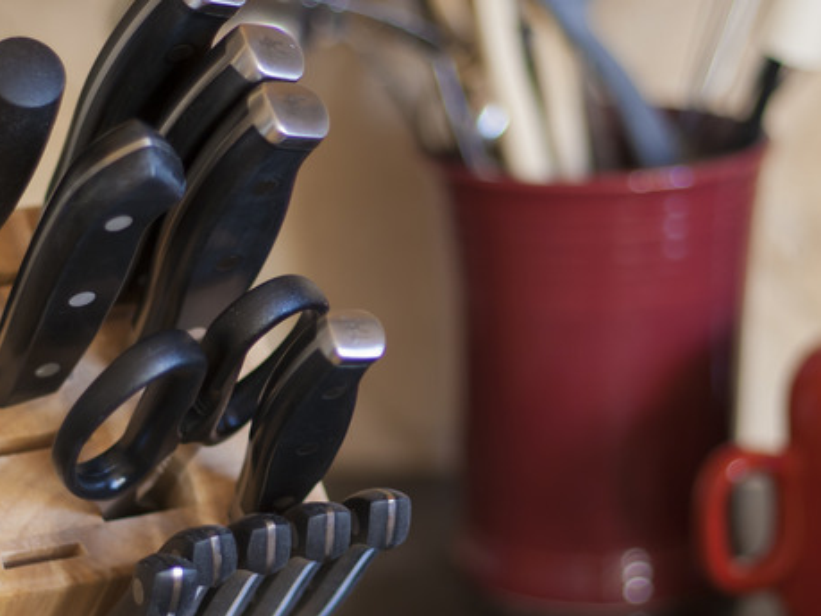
The red ceramic utensil crock @ (x=594, y=375) has a depth from the camera of 101 cm.
Measured in 3D, the distance from the cup rim @ (x=619, y=179) to the red ceramic utensil crock @ (x=594, y=375) is 10 cm.
Along the camera's viewing axis, the cup rim @ (x=619, y=179) is 95 cm out.
The distance from the camera to pixel (x=415, y=307) exceeds that to pixel (x=818, y=575) by 20 cm.
Straight-line distance, pixel (x=601, y=359) to pixel (x=415, y=307): 19 cm.
The distance from the camera to pixel (x=601, y=359) is 100 cm.
Pixel (x=423, y=328) has a depth from the camera of 118 cm.
